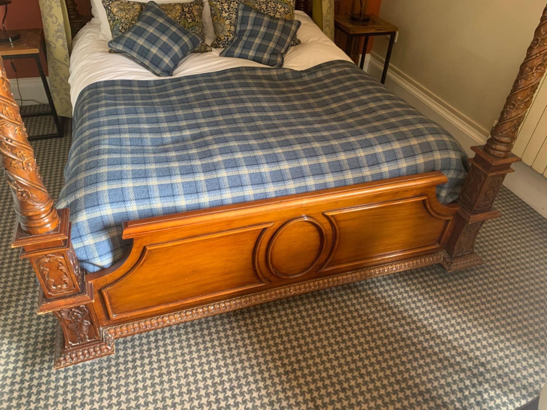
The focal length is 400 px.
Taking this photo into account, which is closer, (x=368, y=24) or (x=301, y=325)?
(x=301, y=325)

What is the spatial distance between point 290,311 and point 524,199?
63.5 inches

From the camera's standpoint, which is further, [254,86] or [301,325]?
[254,86]

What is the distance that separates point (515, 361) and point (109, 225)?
1.54 m

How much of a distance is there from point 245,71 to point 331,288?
120cm

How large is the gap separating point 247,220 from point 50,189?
1.39 metres

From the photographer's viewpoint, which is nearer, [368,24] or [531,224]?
[531,224]

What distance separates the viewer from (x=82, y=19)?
2555 mm

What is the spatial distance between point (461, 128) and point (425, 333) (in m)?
1.58

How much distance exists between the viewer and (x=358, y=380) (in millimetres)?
1422

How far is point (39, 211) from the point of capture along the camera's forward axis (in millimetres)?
1052

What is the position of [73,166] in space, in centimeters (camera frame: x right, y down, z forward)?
(-71, -14, 142)

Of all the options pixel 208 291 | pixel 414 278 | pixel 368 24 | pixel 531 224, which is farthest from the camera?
pixel 368 24

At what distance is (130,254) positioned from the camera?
4.15ft

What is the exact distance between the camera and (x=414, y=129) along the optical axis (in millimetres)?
1612

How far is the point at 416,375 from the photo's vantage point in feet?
4.74

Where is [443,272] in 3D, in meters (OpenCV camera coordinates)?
(0.79, 0.32, 1.86)

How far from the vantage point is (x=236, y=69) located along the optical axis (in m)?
2.11

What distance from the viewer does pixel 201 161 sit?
139 centimetres

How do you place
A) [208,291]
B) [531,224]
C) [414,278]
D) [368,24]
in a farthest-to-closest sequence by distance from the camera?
[368,24] > [531,224] > [414,278] > [208,291]

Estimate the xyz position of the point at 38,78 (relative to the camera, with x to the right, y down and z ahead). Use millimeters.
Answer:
(-1636, -880, 2775)

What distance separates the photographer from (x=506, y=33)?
2.22m

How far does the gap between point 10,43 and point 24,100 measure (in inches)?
25.2
